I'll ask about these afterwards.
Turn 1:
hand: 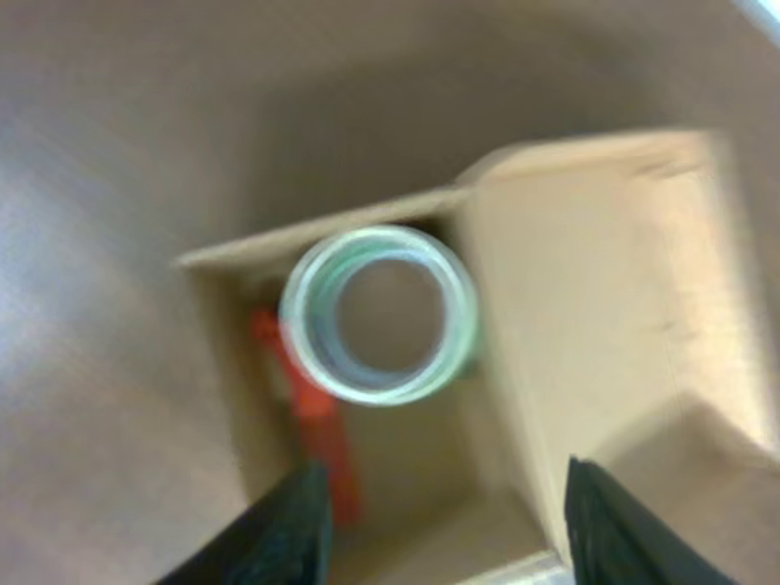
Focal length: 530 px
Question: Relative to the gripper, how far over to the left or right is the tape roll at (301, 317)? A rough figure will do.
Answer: 3in left.

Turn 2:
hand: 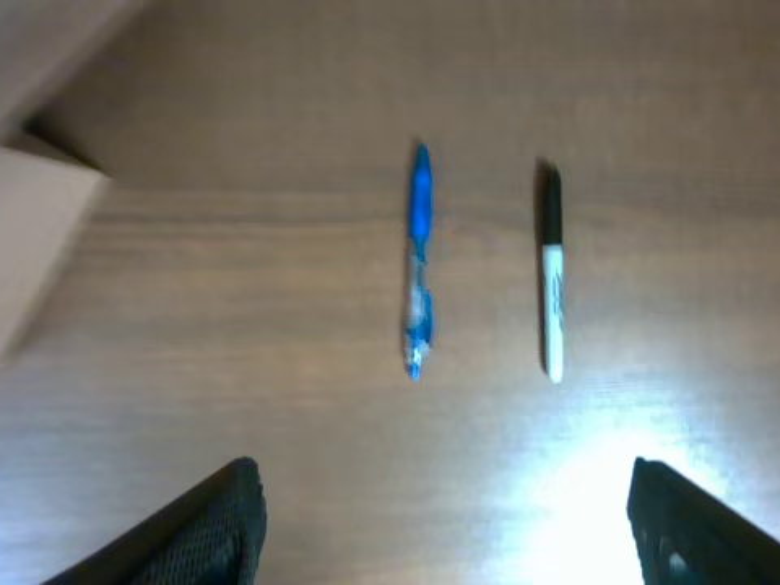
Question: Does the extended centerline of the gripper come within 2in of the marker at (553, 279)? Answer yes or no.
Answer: No.

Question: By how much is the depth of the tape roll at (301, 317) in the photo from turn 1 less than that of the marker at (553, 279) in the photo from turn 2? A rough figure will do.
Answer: 3in.

